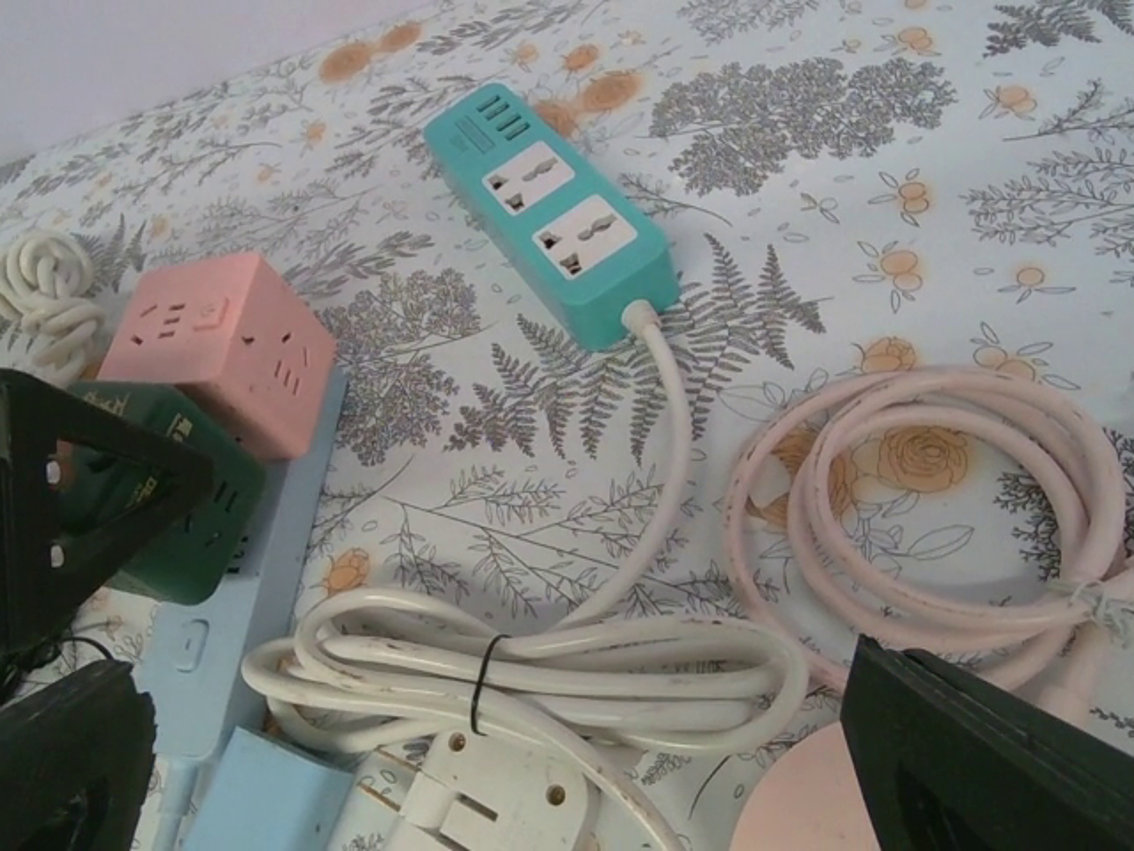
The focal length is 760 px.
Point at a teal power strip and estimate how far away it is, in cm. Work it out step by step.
Position in the image: (580, 240)
Opposite edges: (504, 252), (598, 174)
Size in the image = sqrt((598 - 504)^2 + (252 - 174)^2) = 122 px
Physical size: about 5.2 cm
Depth = focal length * physical size / size in the image = 760 * 5.2 / 122 = 32.4 cm
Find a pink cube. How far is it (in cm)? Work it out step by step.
Position in the image: (220, 335)
Opposite edges: (135, 294), (323, 389)
Size in the image = sqrt((323 - 135)^2 + (389 - 294)^2) = 211 px
Physical size: about 8.1 cm
Depth = focal length * physical size / size in the image = 760 * 8.1 / 211 = 29.2 cm
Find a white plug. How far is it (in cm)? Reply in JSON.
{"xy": [497, 798], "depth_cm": 22.9}
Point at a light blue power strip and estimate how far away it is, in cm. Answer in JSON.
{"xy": [204, 637], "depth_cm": 28.1}
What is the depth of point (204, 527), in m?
0.253
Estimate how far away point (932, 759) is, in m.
0.082
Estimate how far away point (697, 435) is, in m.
0.283
